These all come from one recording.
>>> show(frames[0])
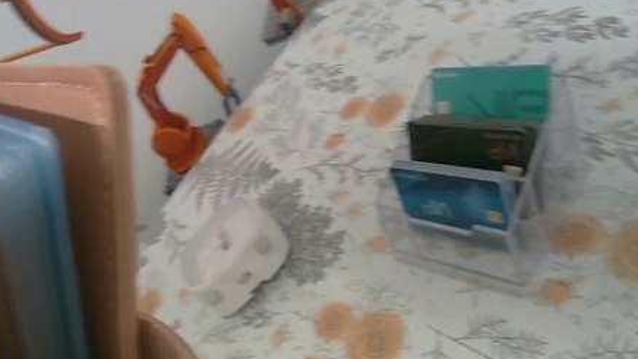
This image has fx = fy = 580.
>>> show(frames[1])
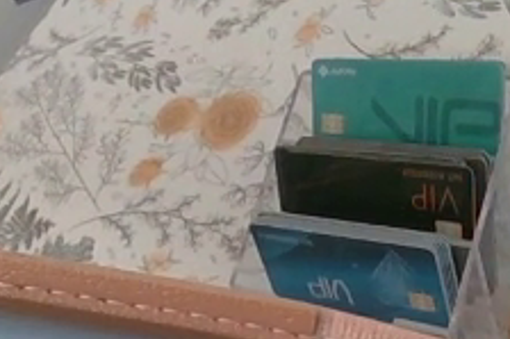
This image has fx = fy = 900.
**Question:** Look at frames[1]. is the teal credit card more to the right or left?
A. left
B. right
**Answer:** B

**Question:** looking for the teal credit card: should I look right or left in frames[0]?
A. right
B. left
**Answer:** A

